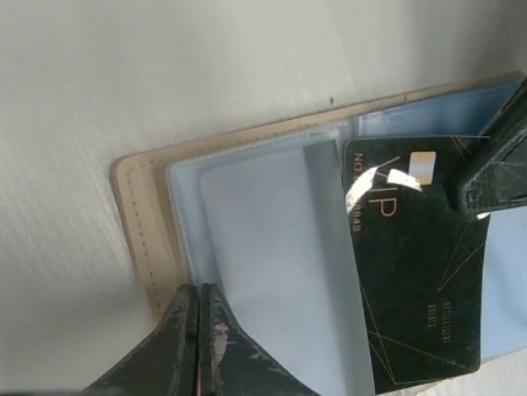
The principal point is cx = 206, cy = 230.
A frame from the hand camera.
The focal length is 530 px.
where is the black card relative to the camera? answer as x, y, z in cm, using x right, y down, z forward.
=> 7.0, 0.4, 17.3
